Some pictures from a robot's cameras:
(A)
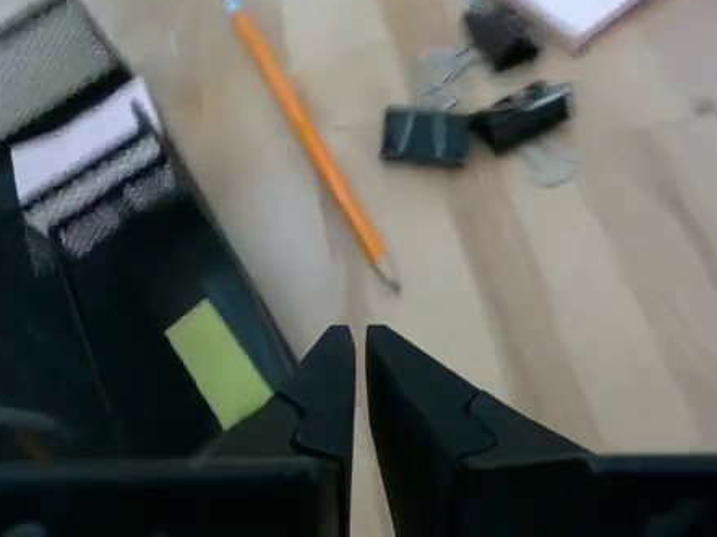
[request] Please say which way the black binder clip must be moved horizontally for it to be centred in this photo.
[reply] Left.
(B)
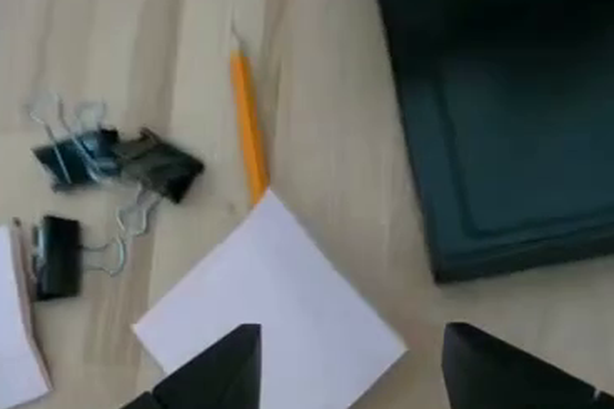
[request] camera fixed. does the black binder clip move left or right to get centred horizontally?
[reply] Right.
